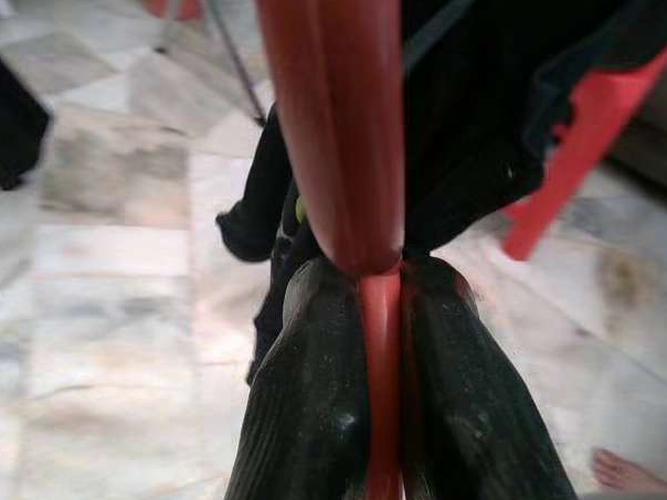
Q1. How far back from the lens is point x=66, y=424?
A1. about 761 mm

Q2. How far back from the lens is point x=193, y=151?
A2. about 1073 mm

Q3. How far back from the lens is point x=343, y=354?
A3. about 61 mm

Q4. How far back from the lens is point x=519, y=246?
A4. about 999 mm

Q5. How far back from the lens is point x=173, y=304?
A5. about 879 mm

